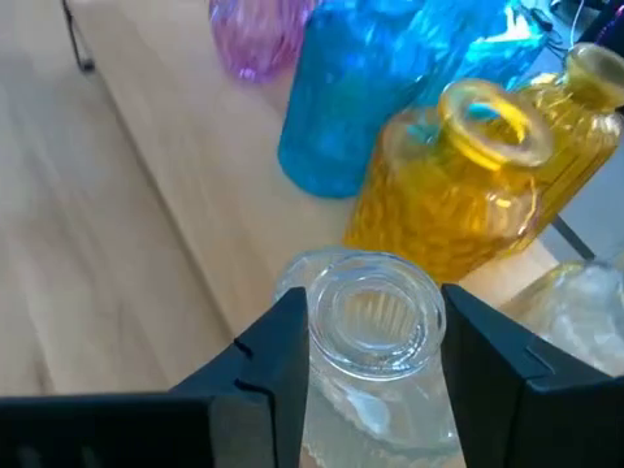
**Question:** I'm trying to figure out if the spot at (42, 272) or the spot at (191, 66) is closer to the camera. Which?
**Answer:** Should be the spot at (42, 272).

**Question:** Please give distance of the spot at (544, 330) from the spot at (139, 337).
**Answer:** approx 189 mm

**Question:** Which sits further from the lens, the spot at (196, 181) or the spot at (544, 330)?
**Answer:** The spot at (196, 181), it's more distant.

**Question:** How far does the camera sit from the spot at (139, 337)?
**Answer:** Estimated at 223 mm.

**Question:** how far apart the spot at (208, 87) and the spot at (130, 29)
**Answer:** That's roughly 72 mm.

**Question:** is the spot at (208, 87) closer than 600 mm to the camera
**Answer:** yes

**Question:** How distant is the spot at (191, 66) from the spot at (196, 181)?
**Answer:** Looks like 97 mm.

